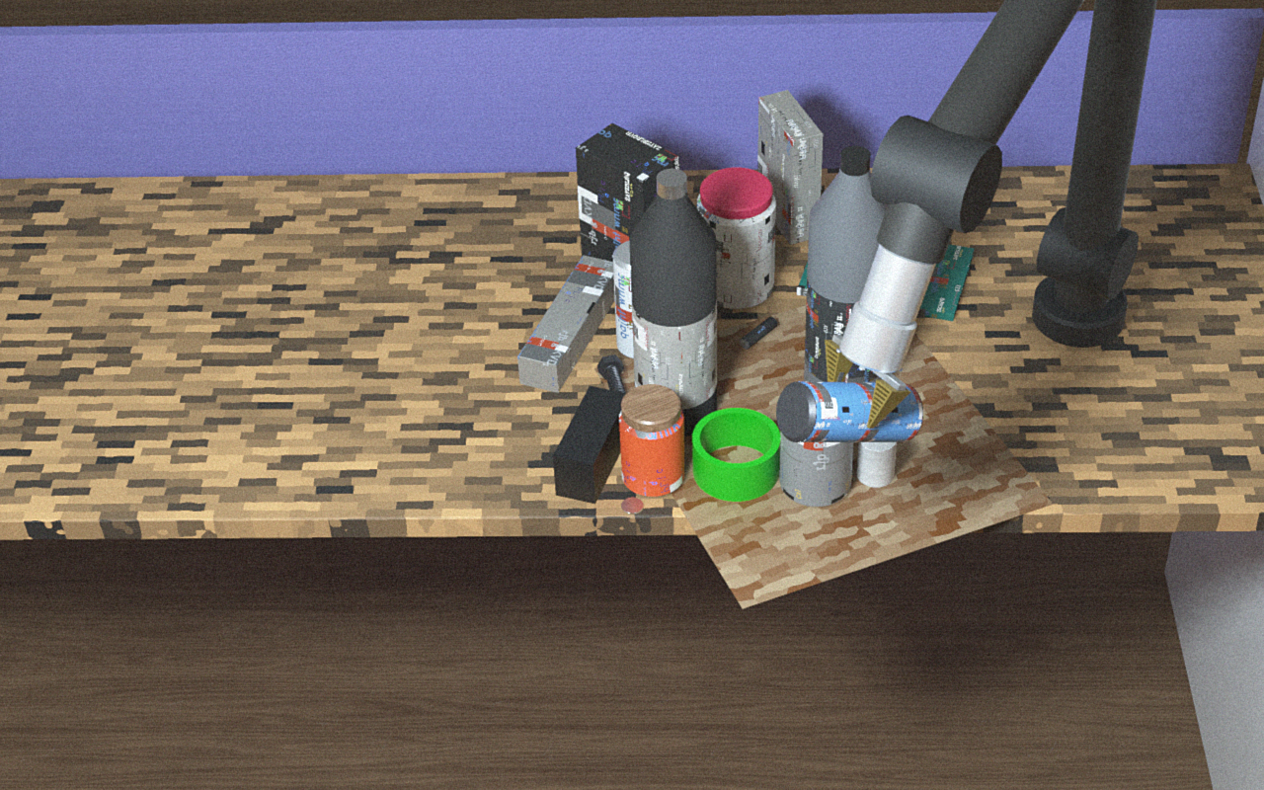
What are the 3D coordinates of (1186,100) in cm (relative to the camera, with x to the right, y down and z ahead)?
(69.7, -37.0, 271.9)

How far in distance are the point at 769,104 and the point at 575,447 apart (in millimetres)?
528

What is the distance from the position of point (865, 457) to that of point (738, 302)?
0.307 metres

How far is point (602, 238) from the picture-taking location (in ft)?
8.153

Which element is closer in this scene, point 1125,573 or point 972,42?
point 972,42

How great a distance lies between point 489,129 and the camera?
9.083 feet

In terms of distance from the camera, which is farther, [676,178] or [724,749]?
[724,749]

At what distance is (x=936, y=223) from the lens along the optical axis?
1819mm

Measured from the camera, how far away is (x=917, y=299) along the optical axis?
1.856m

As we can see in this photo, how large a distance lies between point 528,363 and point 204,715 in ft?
3.075

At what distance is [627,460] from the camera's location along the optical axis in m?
2.218

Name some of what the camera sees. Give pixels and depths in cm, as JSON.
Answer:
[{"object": "block", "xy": [589, 446], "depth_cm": 221.9}, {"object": "coin", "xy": [632, 506], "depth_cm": 223.2}]

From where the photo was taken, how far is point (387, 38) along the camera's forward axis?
2.678m

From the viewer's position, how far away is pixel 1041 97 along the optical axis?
8.923 ft

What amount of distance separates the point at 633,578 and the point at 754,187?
36.63 inches

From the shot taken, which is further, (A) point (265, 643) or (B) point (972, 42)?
(A) point (265, 643)

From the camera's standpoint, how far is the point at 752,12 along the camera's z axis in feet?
14.057

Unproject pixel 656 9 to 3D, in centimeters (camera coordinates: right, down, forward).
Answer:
(4.8, -76.7, 430.3)
